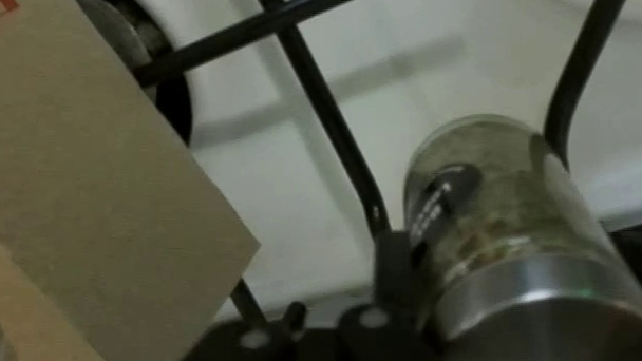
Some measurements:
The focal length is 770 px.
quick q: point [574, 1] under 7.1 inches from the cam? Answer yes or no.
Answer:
No
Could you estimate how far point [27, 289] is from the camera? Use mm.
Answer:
175 millimeters
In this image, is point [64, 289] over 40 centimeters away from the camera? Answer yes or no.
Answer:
No
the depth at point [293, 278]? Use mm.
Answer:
307 millimeters
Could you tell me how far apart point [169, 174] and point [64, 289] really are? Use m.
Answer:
0.055 meters
